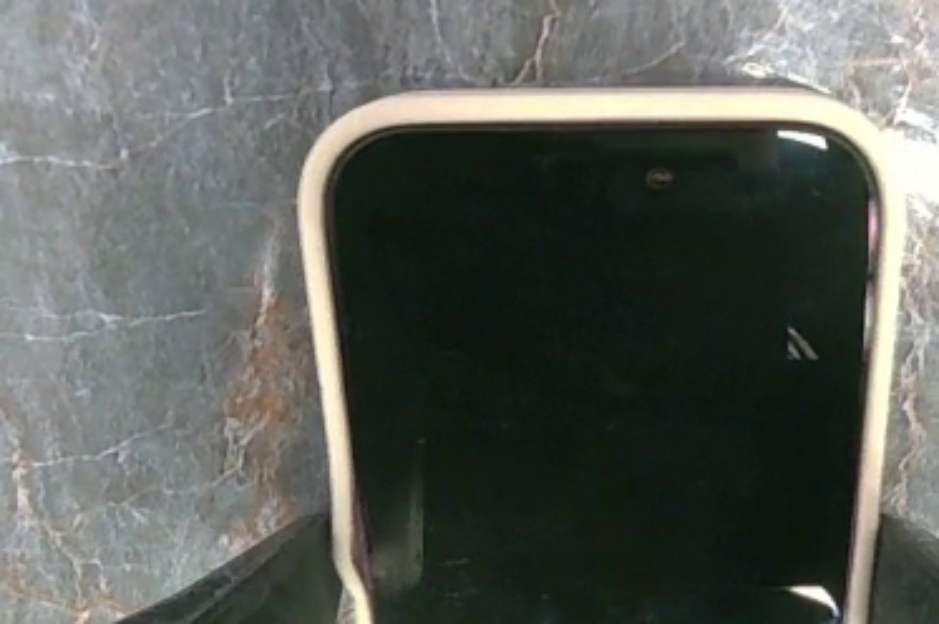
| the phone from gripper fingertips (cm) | 1.4 |
